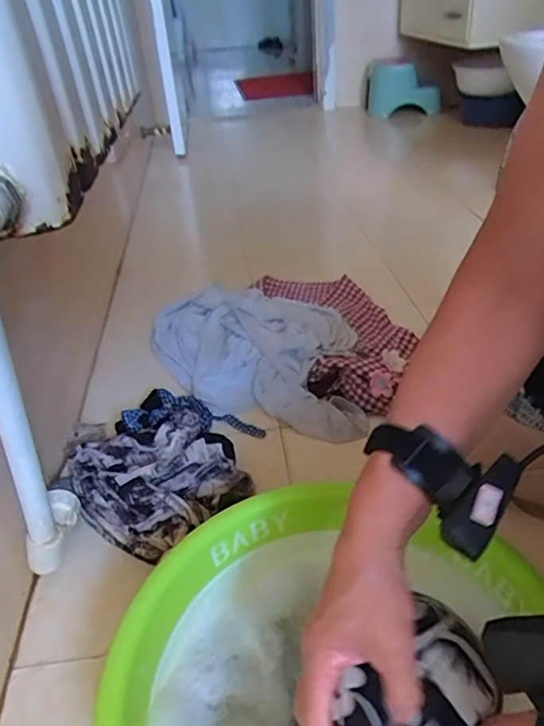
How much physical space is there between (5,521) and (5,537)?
1.7 centimetres

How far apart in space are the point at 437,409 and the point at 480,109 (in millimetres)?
1904

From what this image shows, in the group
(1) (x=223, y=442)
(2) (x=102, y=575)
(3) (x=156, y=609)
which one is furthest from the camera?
(1) (x=223, y=442)

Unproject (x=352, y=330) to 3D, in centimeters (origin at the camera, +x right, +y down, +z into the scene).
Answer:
(14.2, -5.7, 97.3)

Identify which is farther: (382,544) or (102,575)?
(102,575)

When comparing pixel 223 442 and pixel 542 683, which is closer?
pixel 542 683

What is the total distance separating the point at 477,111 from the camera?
194.8cm

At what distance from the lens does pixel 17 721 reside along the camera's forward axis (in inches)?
19.50

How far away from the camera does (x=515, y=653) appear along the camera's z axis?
0.296 m

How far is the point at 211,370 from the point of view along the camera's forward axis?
89.3 centimetres

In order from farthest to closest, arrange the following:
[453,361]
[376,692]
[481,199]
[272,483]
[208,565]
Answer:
[481,199] → [272,483] → [208,565] → [453,361] → [376,692]

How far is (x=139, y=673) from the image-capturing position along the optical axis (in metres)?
0.414

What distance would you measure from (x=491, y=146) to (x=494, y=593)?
1950 millimetres

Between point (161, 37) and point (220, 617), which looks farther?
point (161, 37)

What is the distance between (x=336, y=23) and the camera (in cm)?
242.1

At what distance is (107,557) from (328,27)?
8.265ft

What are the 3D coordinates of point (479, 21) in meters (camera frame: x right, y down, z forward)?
(0.683, -1.127, 1.828)

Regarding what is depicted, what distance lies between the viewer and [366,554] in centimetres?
35.2

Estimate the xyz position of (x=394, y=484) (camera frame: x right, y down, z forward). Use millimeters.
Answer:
(80, 80, 364)

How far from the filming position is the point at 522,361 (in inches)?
14.70

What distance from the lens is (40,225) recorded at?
0.475 m

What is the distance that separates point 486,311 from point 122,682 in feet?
1.193

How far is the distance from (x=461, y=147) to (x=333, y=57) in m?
0.823
